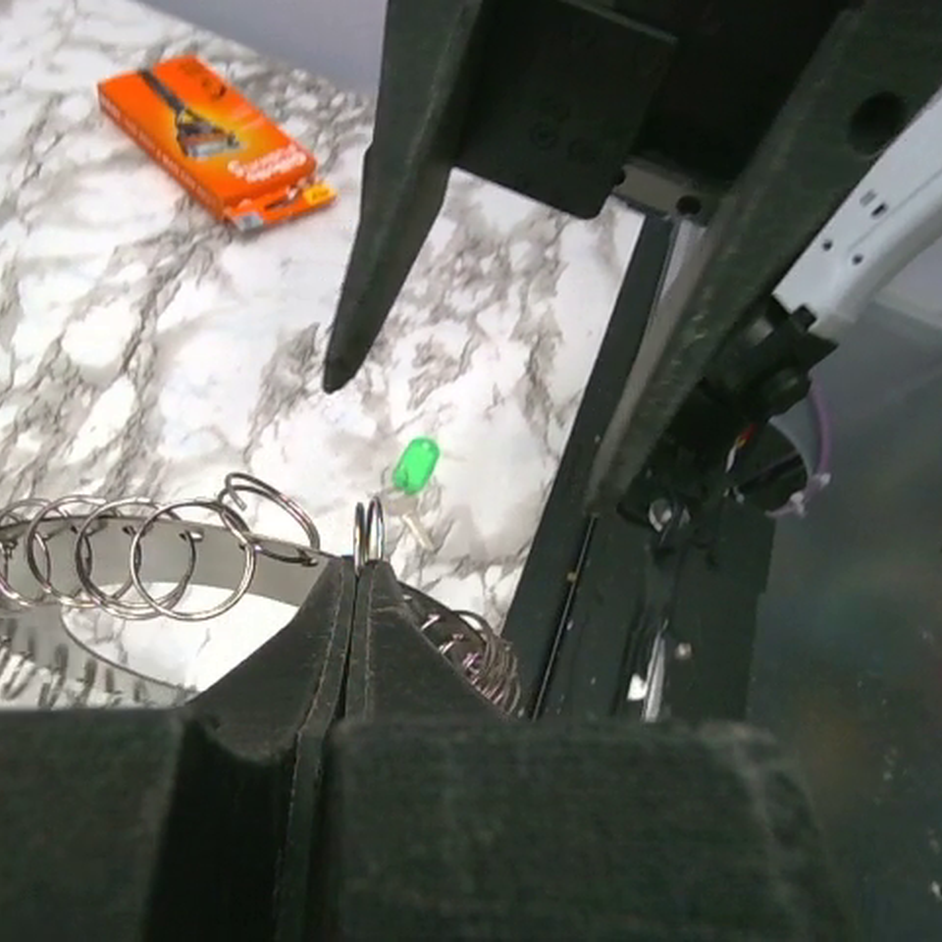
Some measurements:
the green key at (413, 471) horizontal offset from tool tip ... right: 2 centimetres
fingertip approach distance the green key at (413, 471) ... 26 centimetres
